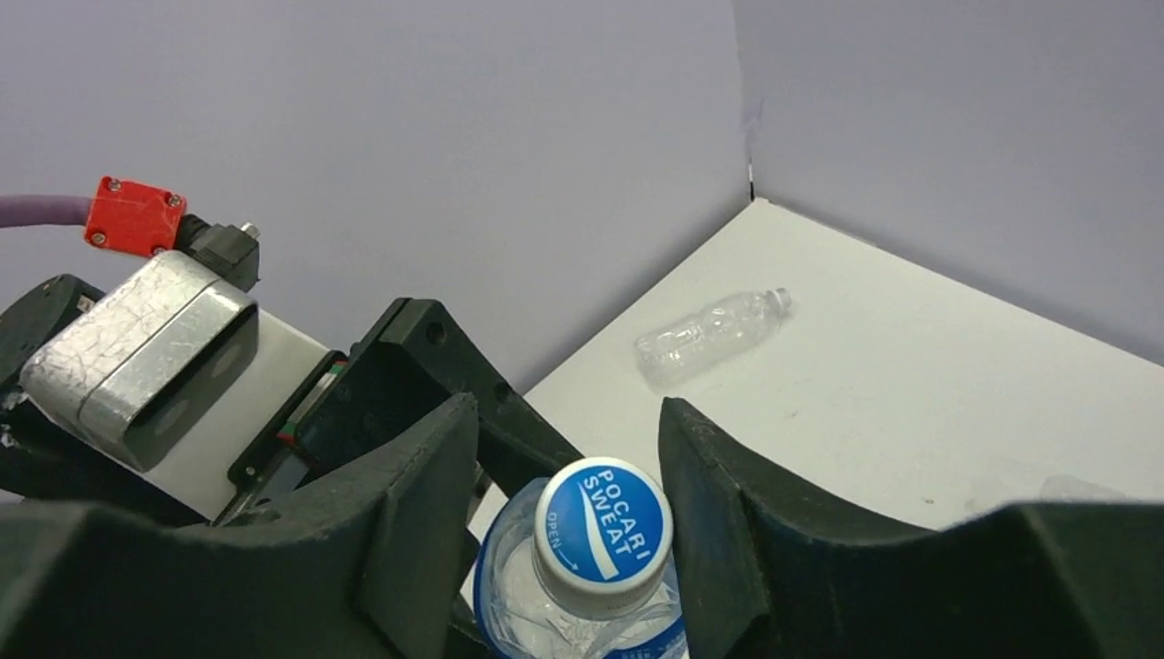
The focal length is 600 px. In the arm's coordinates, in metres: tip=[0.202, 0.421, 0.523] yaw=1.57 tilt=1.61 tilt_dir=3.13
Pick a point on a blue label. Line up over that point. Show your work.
Blue label: pixel (604, 511)
Where the gripper would land: below the picture
Error right in the picture: about 0.009 m
Error up in the picture: about -0.032 m (as if seen from straight overhead; perspective puts the point's pixel above the landing spot)
Picture right, in the arm's axes = (cos(yaw), sin(yaw)) = (cos(1.57), sin(1.57)) = (0.001, 1.000)
Picture up, in the arm's axes = (-sin(yaw), cos(yaw)) = (-1.000, 0.001)
Move = error right * picture right + error up * picture up = 0.009 * (0.001, 1.000) + (-0.032) * (-1.000, 0.001) = (0.032, 0.009) m
New position = tip + move = (0.202, 0.421) + (0.032, 0.009) = (0.234, 0.430) m
Distance to move = sqrt(0.032^2 + 0.009^2) = 0.033 m
Already lined up (within 0.02 m)? 0.033 >= 0.02, so no
